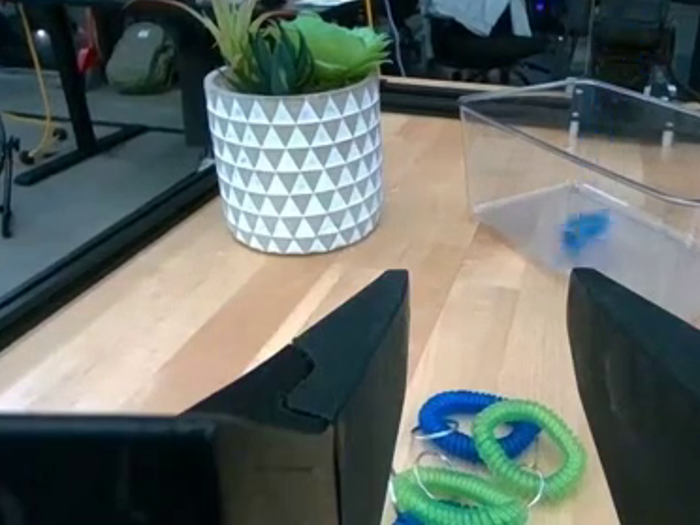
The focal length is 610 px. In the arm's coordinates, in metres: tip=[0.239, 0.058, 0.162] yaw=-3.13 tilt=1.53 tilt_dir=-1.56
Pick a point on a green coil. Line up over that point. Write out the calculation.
Green coil: at (524, 480)
Where the gripper would land: below the picture
Error right in the picture ≈ 0.035 m
Error up in the picture ≈ 0.110 m
Picture right, in the arm's axes = (cos(yaw), sin(yaw)) = (cos(-3.13), sin(-3.13)) = (-1.000, -0.012)
Picture up, in the arm's axes = (-sin(yaw), cos(yaw)) = (0.012, -1.000)
Move = error right × picture right + error up × picture up = 0.035 × (-1.000, -0.012) + 0.110 × (0.012, -1.000) = (-0.034, -0.110) m
New position = tip + move = (0.239, 0.058) + (-0.034, -0.110) = (0.205, -0.052) m
Distance to move = √((-0.034)² + (-0.110)²) = 0.115 m
Lined up to begin with (within 0.02 m)? 0.115 ≥ 0.02, so no
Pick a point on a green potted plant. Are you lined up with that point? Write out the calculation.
Green potted plant: at (292, 89)
Where the gripper would land: below the picture
Error right in the picture ≈ -0.110 m
Error up in the picture ≈ 0.324 m
Picture right, in the arm's axes = (cos(yaw), sin(yaw)) = (cos(-3.13), sin(-3.13)) = (-1.000, -0.012)
Picture up, in the arm's axes = (-sin(yaw), cos(yaw)) = (0.012, -1.000)
Move = error right × picture right + error up × picture up = -0.110 × (-1.000, -0.012) + 0.324 × (0.012, -1.000) = (0.114, -0.323) m
New position = tip + move = (0.239, 0.058) + (0.114, -0.323) = (0.353, -0.265) m
Distance to move = √(0.114² + (-0.323)²) = 0.343 m
Lined up (within 0.02 m)? 0.343 ≥ 0.02, so no
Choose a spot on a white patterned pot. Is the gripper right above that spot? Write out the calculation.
White patterned pot: at (298, 145)
Where the gripper would land: below the picture
Error right in the picture ≈ -0.105 m
Error up in the picture ≈ 0.312 m
Picture right, in the arm's axes = (cos(yaw), sin(yaw)) = (cos(-3.13), sin(-3.13)) = (-1.000, -0.012)
Picture up, in the arm's axes = (-sin(yaw), cos(yaw)) = (0.012, -1.000)
Move = error right × picture right + error up × picture up = -0.105 × (-1.000, -0.012) + 0.312 × (0.012, -1.000) = (0.109, -0.311) m
New position = tip + move = (0.239, 0.058) + (0.109, -0.311) = (0.348, -0.253) m
Distance to move = √(0.109² + (-0.311)²) = 0.330 m
Lined up (within 0.02 m)? 0.330 ≥ 0.02, so no
